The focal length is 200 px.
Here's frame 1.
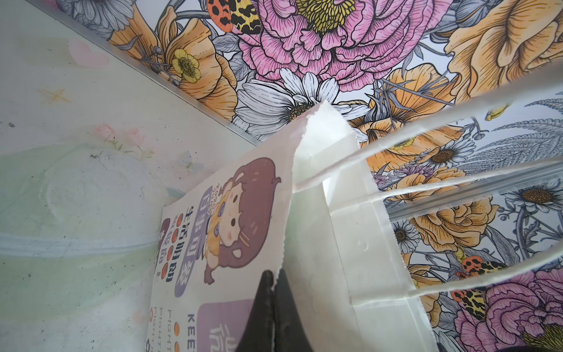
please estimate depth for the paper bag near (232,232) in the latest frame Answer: approximately 13 centimetres
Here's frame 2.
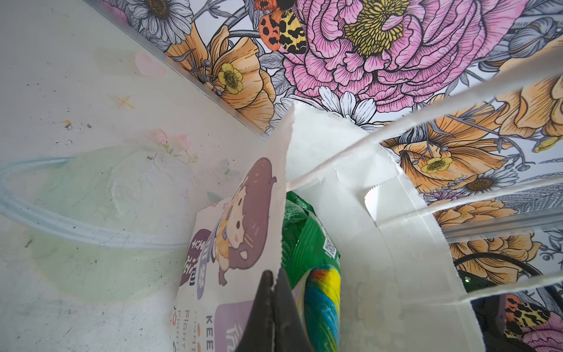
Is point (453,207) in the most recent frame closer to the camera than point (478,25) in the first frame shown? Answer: no
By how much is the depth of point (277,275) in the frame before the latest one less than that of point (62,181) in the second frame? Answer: 15 centimetres
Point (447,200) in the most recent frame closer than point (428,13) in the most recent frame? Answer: no
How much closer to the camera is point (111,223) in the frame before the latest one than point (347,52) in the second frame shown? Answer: 9 centimetres
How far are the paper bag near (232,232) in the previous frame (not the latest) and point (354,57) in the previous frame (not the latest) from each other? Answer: approximately 38 centimetres
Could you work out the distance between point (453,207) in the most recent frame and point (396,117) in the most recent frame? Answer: approximately 41 centimetres
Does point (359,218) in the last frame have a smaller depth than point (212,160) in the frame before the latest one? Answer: yes
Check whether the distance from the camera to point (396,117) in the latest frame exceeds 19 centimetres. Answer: yes
